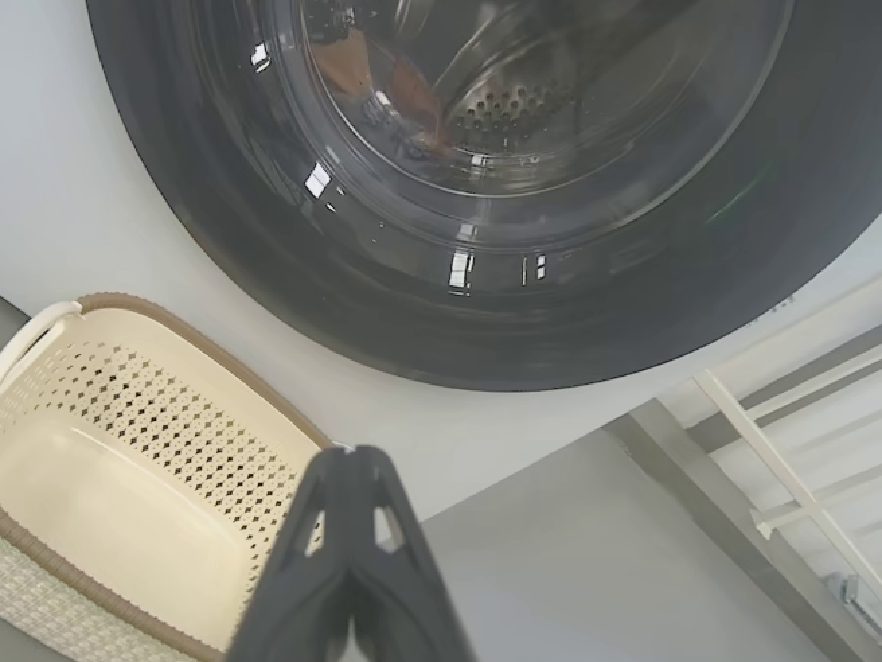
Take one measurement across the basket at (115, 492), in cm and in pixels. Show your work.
Physical size ≈ 23.5 cm
Edge pixels: (42, 643), (193, 332)
Size in pixels = √((193 − 42)² + (643 − 332)²) = 346 px
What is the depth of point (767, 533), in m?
1.662
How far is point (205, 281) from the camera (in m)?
0.500
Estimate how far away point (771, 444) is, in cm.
157.5
